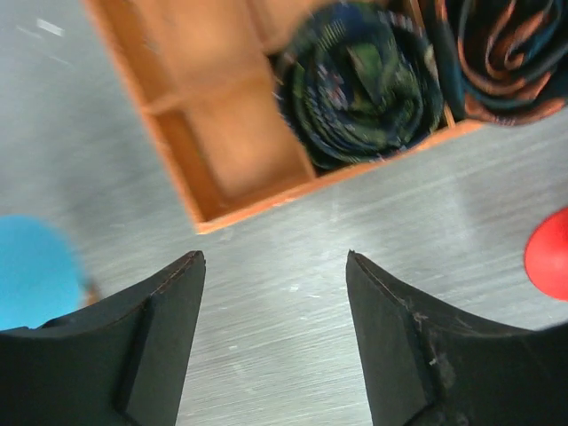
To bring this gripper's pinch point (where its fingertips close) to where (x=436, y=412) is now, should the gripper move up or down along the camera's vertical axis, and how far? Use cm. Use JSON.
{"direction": "down", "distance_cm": 2.2}

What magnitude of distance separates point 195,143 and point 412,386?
22.1 cm

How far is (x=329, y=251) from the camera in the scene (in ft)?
0.92

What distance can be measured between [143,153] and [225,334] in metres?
0.18

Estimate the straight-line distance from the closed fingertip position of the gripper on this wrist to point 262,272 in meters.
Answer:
0.15

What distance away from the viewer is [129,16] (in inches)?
9.07

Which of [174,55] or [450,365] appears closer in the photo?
[450,365]

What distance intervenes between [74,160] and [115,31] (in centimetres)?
13.1

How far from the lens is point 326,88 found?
0.600 ft

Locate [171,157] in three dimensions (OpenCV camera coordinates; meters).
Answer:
(-0.070, -0.039, 0.226)

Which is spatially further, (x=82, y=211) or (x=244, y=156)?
(x=82, y=211)

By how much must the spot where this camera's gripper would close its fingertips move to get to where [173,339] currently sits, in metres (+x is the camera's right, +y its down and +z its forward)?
(-0.031, 0.021, -0.041)

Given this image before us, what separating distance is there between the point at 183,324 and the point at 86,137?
0.24 m

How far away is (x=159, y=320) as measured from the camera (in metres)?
0.10

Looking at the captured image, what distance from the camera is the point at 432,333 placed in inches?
2.66

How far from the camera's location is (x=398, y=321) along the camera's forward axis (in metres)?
0.09

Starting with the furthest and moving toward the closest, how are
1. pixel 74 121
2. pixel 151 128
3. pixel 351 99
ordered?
1. pixel 74 121
2. pixel 151 128
3. pixel 351 99

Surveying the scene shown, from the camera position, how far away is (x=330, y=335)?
0.30 meters

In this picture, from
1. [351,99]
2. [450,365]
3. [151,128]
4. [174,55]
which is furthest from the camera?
[174,55]

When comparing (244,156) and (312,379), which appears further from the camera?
(312,379)

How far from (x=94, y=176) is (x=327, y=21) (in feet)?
0.76

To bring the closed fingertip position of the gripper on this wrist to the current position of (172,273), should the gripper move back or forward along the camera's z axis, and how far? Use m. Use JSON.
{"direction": "back", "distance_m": 0.034}

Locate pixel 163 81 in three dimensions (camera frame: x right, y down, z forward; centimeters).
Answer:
(-8.2, -9.6, 24.6)

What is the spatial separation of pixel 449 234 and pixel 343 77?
15.1 cm

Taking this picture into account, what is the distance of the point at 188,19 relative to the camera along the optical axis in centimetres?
24.6

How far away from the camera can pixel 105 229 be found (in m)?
0.31

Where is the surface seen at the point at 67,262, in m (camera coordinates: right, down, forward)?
(-0.122, 0.026, 0.199)
